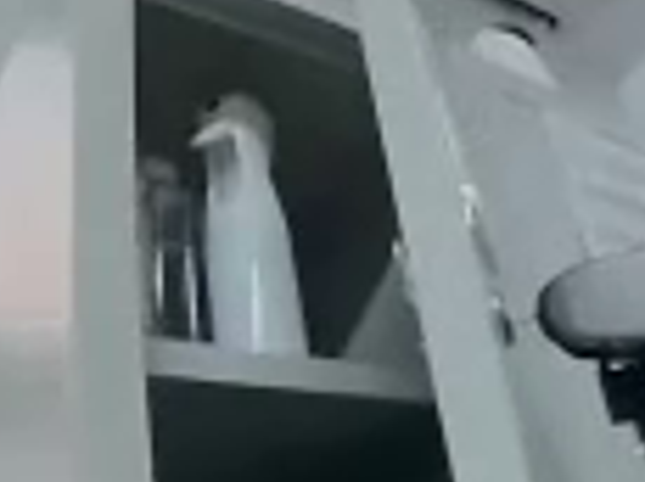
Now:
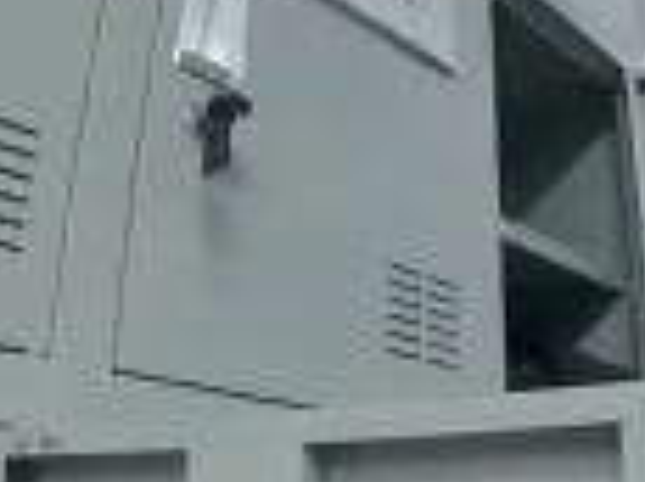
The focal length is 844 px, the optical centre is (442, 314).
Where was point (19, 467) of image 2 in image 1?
out of view
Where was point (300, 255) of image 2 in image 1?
out of view
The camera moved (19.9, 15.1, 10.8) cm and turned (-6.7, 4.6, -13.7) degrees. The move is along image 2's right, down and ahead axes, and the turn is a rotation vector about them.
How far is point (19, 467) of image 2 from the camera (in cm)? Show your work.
Same point in image 1: out of view, so can't triangulate
Estimated depth ≈ 31.5 cm
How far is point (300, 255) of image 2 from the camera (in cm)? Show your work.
Same point in image 1: out of view, so can't triangulate
Estimated depth ≈ 45.9 cm
